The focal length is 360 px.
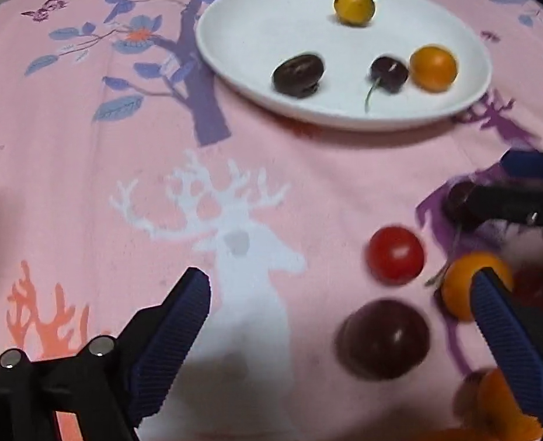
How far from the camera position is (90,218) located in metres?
0.20

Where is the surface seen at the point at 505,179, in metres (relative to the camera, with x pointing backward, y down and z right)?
(-0.214, -0.026, 0.164)

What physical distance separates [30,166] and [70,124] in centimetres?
4.6

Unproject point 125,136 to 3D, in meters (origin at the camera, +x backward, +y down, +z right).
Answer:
(-0.235, -0.055, -0.105)

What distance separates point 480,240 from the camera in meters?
0.19

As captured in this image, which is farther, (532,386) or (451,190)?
(451,190)

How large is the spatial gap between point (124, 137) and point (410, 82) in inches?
8.93

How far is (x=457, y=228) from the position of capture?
196 mm

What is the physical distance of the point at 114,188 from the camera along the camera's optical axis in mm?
211

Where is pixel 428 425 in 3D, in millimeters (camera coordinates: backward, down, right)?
(-139, 101, 68)

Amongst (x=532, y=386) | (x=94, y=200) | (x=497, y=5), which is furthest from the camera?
(x=497, y=5)

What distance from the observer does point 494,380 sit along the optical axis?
12.7 cm

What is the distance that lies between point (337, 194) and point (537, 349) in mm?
154

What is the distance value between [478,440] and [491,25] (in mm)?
459

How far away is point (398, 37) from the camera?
30.6 cm

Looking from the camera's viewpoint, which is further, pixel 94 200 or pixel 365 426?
pixel 94 200

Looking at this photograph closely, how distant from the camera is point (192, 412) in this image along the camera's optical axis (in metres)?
0.15

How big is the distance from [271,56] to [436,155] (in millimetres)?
158

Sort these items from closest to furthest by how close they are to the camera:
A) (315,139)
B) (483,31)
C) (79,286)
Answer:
(79,286) → (315,139) → (483,31)

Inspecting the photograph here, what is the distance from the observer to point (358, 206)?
204 millimetres

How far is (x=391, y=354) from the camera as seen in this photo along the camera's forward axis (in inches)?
5.24

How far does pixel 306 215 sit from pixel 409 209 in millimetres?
62
